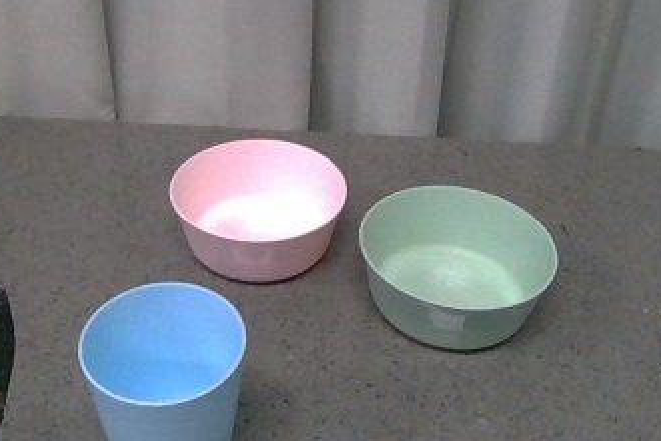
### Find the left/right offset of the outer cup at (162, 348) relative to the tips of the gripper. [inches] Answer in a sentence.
The lateral move that lines the hand up with the outer cup at (162, 348) is 2.3 in left.

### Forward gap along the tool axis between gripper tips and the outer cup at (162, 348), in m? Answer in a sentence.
Along where the gripper points, the separation between its tips and the outer cup at (162, 348) is 0.223 m.

